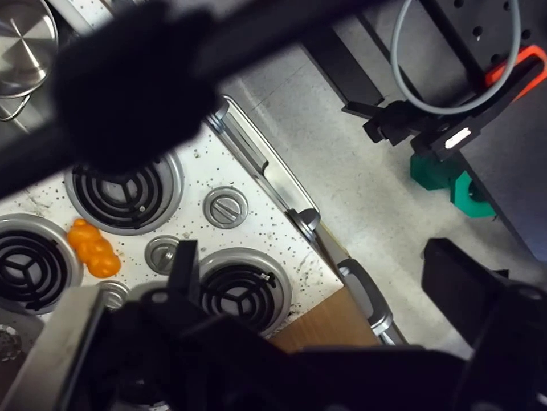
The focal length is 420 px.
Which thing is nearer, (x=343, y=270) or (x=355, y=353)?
(x=355, y=353)

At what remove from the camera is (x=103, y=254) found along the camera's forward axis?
0.477 meters

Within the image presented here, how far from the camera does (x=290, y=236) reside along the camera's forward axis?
51.1 centimetres

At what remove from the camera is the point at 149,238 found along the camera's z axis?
1.620 ft

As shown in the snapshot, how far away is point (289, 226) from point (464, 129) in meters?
0.249

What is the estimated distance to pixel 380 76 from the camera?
99.8 centimetres

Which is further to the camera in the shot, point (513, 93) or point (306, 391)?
point (513, 93)

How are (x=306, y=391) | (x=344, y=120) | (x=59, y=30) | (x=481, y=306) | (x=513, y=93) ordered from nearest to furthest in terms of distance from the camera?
(x=306, y=391) < (x=481, y=306) < (x=513, y=93) < (x=59, y=30) < (x=344, y=120)

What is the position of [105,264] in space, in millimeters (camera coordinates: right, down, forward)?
(-198, 70, 479)

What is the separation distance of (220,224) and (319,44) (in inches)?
24.94

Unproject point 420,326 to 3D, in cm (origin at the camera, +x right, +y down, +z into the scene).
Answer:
(43.2, 35.8, 126.9)

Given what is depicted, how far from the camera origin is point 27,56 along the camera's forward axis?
0.437 metres

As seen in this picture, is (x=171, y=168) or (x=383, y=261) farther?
(x=383, y=261)

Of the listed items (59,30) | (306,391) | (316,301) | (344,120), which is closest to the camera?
(306,391)

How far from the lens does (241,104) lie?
40.03 inches

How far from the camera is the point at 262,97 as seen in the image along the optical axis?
40.01 inches

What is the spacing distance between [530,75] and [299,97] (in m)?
0.751

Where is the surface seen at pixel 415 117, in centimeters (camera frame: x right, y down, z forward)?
(11.0, -6.9, 33.6)

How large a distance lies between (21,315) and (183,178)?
0.912ft

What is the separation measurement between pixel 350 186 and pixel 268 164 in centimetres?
53.4

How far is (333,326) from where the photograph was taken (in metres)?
0.508

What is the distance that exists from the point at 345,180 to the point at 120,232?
0.730 meters

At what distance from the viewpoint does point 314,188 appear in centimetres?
109.9
